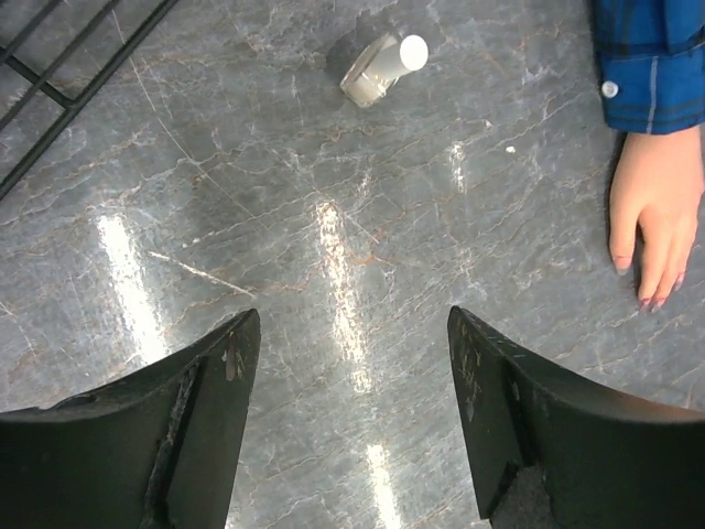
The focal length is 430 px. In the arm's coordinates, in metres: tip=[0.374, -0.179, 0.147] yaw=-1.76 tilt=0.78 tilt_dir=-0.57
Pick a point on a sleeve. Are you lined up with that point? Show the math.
Sleeve: at (650, 41)
Spot straight below the gripper: (283, 262)
Gap right in the image ≈ 0.242 m
Gap up in the image ≈ 0.143 m
Image right, in the arm's axes = (cos(yaw), sin(yaw)) = (cos(-1.76), sin(-1.76)) = (-0.188, -0.982)
Image up, in the arm's axes = (-sin(yaw), cos(yaw)) = (0.982, -0.188)
Move = gap right × image right + gap up × image up = 0.242 × (-0.188, -0.982) + 0.143 × (0.982, -0.188) = (0.095, -0.265) m
Target = tip + move = (0.374, -0.179) + (0.095, -0.265) = (0.469, -0.444) m
Length of the move = √(0.095² + (-0.265)²) = 0.282 m
Lined up (within 0.02 m)? 0.282 ≥ 0.02, so no
